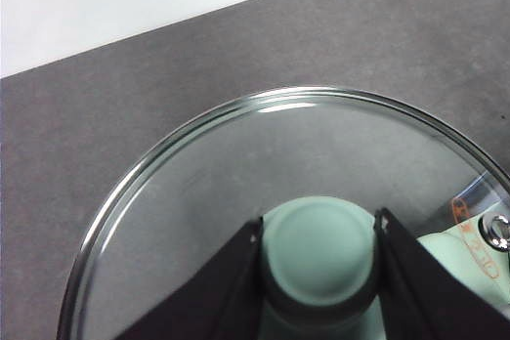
<question>Turned upside down by a half turn, would the image show the lid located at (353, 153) in its left half?</question>
<answer>yes</answer>
<question>To bring the camera into contact with one of the rounded matte mint-green knob or the lid, which needs more travel?</question>
<answer>the lid</answer>
<question>Using a heat-style depth colormap where near is light and far is dark, would the rounded matte mint-green knob or the lid be the lighter patch? Answer the rounded matte mint-green knob or the lid.</question>
<answer>the rounded matte mint-green knob</answer>
